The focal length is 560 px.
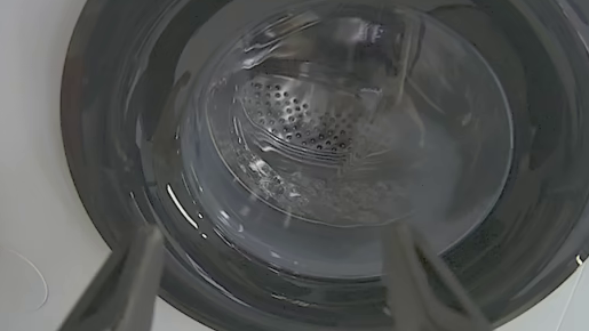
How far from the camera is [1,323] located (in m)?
0.736

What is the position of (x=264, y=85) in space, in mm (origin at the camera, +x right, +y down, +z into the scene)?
(-30, -77, 557)

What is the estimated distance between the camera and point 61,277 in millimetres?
677

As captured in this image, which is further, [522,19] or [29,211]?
[29,211]

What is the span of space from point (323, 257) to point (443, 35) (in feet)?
0.906

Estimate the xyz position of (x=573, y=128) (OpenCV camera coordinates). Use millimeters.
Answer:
(234, -31, 486)

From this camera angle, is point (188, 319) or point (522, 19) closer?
point (522, 19)

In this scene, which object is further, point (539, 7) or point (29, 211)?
point (29, 211)

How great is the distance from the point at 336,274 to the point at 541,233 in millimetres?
217

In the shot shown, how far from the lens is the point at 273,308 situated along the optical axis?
64.2cm

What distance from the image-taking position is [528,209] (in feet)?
1.765

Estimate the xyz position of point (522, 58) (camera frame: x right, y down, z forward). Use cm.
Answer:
(18.3, -8.6, 47.0)

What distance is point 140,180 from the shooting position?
1.872 feet

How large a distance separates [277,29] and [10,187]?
347 mm

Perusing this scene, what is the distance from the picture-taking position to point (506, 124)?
516mm

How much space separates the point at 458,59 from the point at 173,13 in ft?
0.803

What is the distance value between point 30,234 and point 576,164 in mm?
578

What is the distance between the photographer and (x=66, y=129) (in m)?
0.533

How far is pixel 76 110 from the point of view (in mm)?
521

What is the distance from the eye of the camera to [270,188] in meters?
0.621

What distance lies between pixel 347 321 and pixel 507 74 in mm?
316
